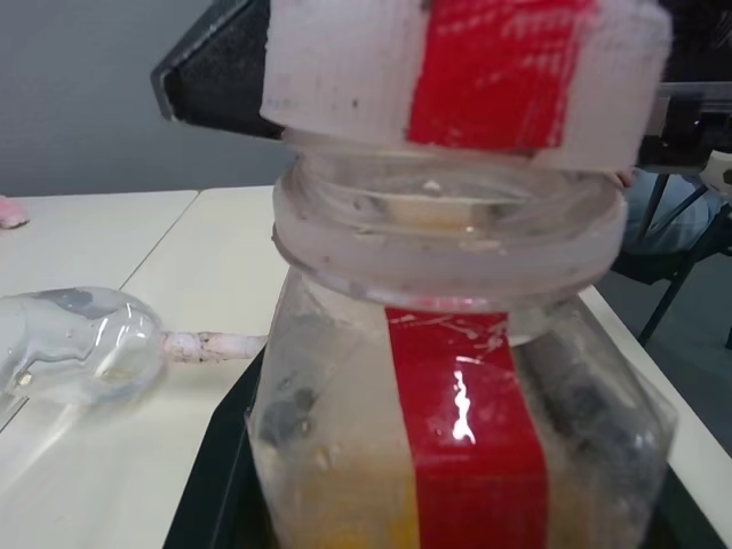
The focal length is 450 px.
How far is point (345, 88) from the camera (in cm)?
6.3
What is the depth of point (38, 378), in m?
0.23
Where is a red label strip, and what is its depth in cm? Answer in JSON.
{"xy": [496, 77], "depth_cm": 5.7}
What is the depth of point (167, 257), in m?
0.41
